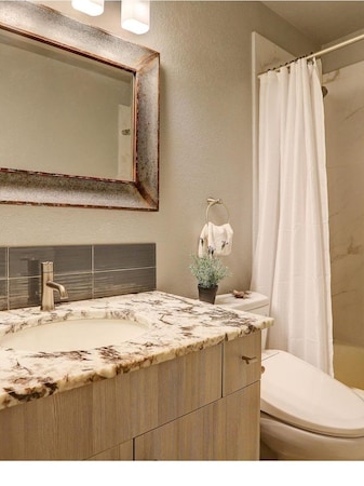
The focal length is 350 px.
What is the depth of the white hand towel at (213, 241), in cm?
159.4
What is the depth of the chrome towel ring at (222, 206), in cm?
171.9
